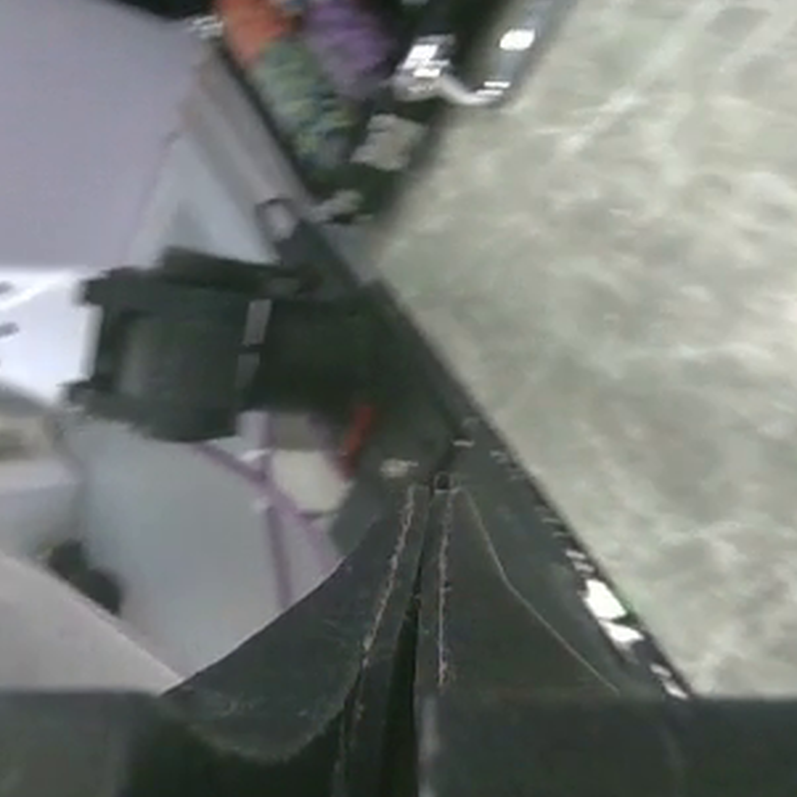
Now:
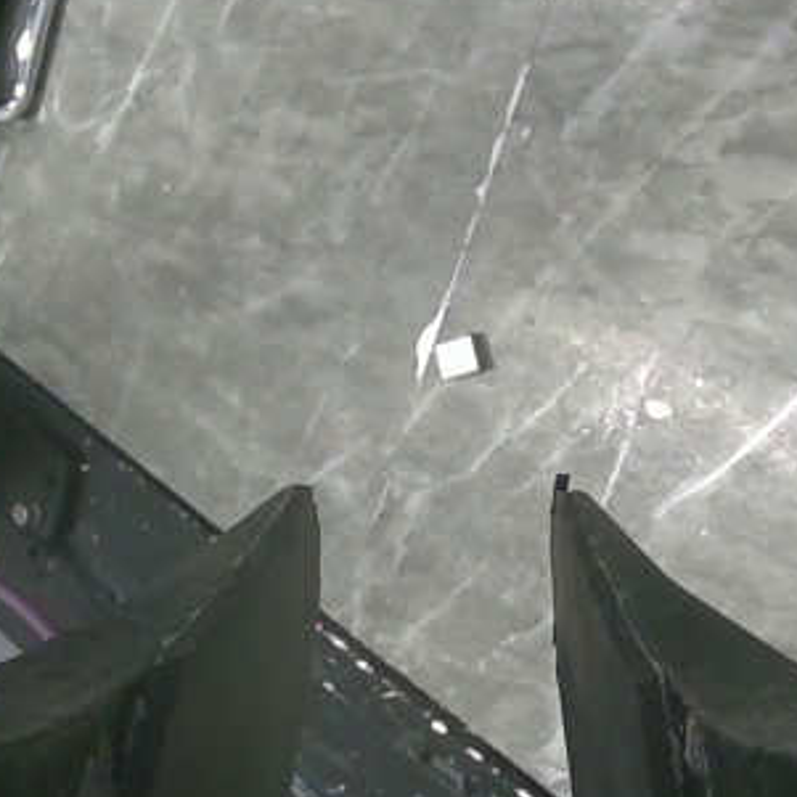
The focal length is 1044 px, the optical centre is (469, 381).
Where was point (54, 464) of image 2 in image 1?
[435, 432]
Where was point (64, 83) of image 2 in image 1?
[541, 86]
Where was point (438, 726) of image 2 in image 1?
out of view
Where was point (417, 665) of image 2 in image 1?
hidden
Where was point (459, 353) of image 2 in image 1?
out of view
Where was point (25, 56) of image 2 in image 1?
[511, 53]
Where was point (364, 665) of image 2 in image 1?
hidden
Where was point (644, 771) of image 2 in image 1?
on the gripper
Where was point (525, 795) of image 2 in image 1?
out of view
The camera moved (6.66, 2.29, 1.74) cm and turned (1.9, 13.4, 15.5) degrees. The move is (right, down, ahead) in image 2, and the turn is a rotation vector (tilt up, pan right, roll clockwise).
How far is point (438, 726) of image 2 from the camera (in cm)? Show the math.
In image 1: out of view, so can't triangulate
Depth by eye ≈ 36.5 cm
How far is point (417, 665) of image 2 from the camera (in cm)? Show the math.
In image 1: hidden, so can't triangulate
Depth by eye ≈ 37.0 cm
